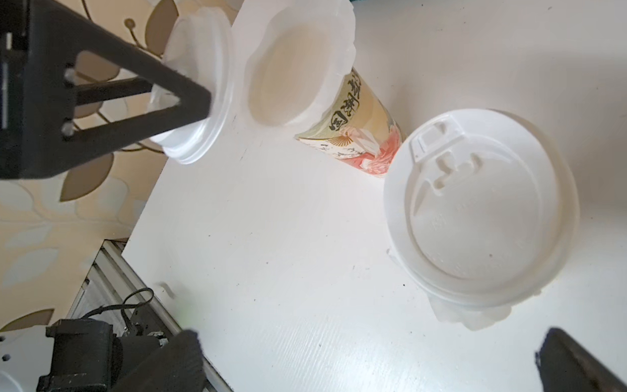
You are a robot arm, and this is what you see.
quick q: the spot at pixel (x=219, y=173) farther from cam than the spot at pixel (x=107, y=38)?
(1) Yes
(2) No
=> 1
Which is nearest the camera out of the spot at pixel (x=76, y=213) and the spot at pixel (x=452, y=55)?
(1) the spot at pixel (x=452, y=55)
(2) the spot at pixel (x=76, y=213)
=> 1
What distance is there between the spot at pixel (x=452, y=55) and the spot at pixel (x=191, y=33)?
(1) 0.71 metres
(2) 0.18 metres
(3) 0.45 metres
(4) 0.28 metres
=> 4
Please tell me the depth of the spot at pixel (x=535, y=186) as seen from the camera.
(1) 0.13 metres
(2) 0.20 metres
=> 1
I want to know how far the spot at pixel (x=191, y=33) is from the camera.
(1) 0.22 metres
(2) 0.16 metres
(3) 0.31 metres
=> 1
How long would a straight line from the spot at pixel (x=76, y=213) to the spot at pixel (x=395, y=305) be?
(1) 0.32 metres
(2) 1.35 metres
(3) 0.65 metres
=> 3
